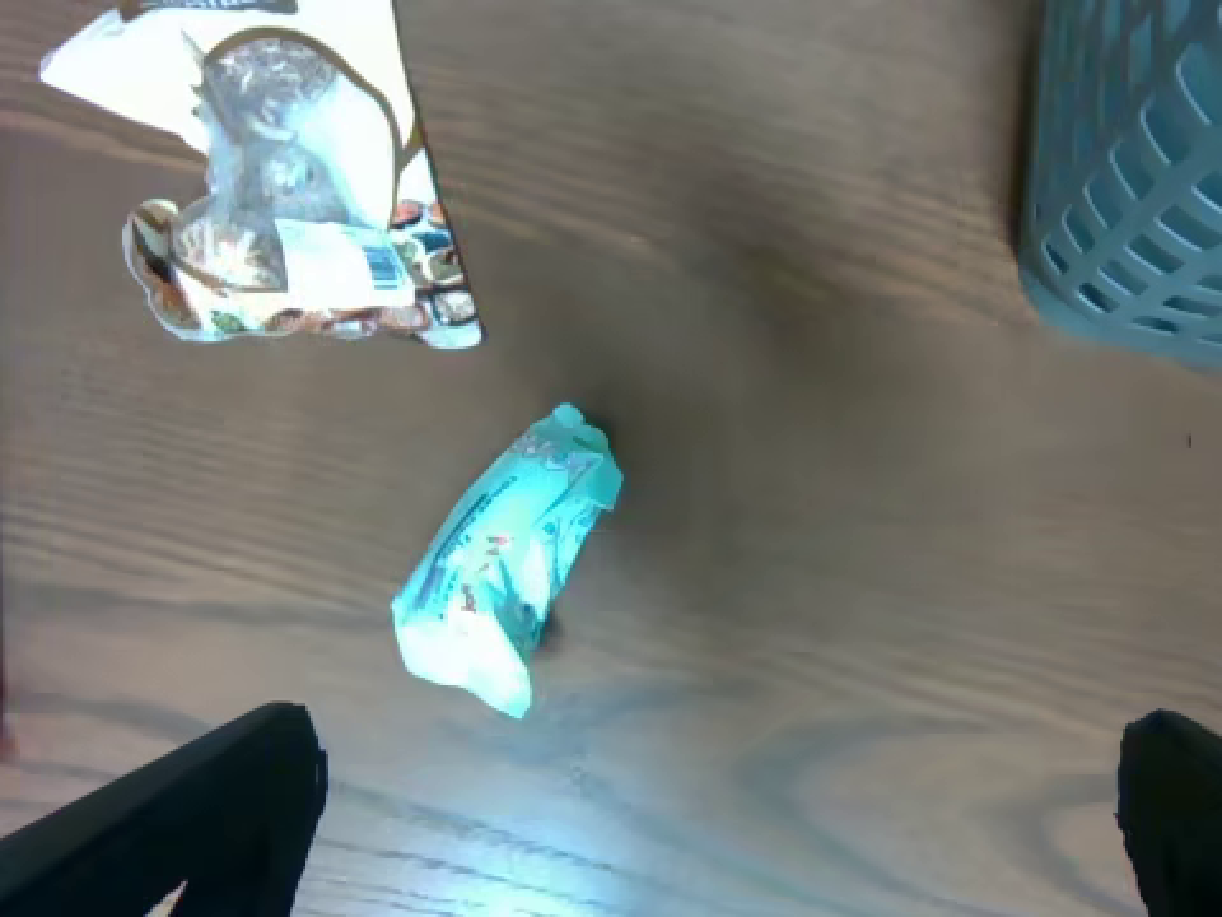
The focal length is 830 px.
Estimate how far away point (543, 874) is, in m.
0.32
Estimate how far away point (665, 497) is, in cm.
36.3
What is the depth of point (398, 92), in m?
0.39
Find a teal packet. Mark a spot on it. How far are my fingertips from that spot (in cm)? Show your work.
Where the fingertips would meet: pixel (709, 752), depth ~ 9.5 cm
Teal packet: pixel (477, 594), depth ~ 29.2 cm
Forward = object depth - fingertip depth = 29.2 - 9.5 = 19.7 cm
Right of the fingertips ~ -8.4 cm
Down from the fingertips ~ 1.4 cm
Distance = sqrt(forward**2 + right**2 + down**2) = sqrt(19.7**2 + (-8.4)**2 + 1.4**2) = 21.5 cm
